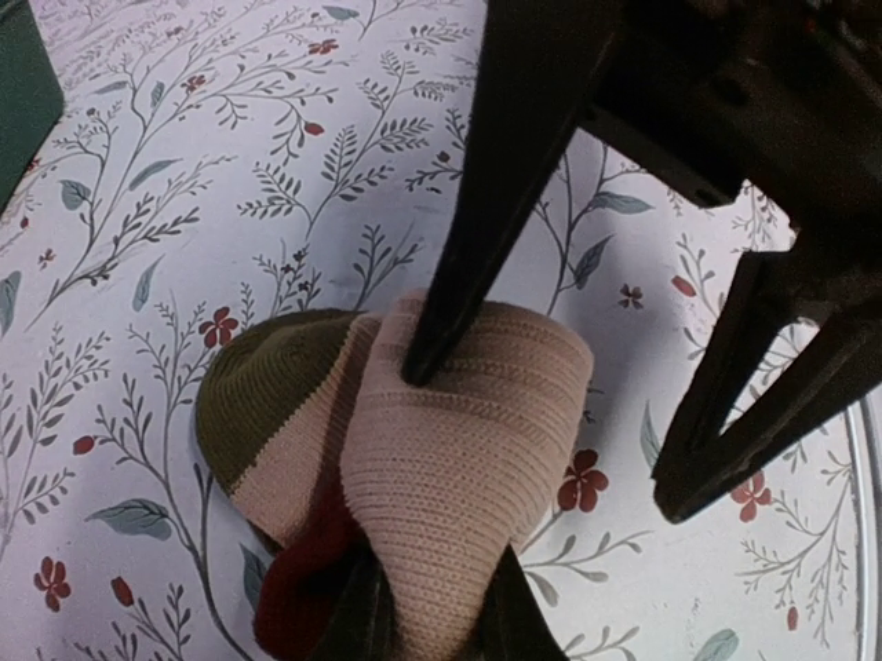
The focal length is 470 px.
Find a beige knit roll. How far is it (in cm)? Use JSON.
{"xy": [455, 462], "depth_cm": 8.2}
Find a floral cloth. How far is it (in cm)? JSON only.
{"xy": [250, 164], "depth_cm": 18.0}
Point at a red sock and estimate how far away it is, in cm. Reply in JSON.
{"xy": [305, 581], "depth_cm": 8.9}
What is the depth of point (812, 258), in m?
0.087
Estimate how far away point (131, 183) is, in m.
0.175
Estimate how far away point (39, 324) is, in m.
0.139
